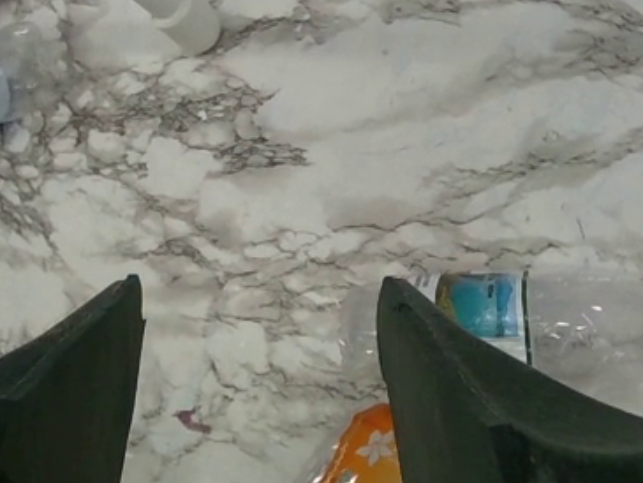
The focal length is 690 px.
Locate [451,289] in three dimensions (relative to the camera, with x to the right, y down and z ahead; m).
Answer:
(0.058, 0.021, 0.315)

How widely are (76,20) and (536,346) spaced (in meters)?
0.43

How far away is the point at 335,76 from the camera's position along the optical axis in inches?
16.92

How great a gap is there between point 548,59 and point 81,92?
338mm

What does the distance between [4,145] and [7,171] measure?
2.5 cm

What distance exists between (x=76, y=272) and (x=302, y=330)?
18.0 centimetres

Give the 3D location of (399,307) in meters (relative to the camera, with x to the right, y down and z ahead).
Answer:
(0.014, 0.012, 0.128)

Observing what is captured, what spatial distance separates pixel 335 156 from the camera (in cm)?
41.8

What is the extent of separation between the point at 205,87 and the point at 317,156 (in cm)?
10.5

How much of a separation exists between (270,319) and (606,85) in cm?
22.5

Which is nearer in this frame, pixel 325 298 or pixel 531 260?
pixel 531 260

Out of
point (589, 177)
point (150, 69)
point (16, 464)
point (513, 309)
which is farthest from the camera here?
point (150, 69)

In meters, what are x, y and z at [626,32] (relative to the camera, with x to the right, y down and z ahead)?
(0.161, -0.111, 0.366)

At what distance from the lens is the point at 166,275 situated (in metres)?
0.45

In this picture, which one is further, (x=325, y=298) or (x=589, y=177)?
(x=325, y=298)

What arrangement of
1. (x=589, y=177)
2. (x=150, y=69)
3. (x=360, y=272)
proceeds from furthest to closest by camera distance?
(x=150, y=69), (x=360, y=272), (x=589, y=177)

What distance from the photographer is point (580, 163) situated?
0.36 meters

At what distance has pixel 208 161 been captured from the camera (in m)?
0.45

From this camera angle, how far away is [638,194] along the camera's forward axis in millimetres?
347

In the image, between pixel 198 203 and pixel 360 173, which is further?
pixel 198 203

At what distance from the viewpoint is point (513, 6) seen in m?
0.39

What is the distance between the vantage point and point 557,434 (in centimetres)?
6.9

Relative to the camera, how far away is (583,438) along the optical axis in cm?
6.8
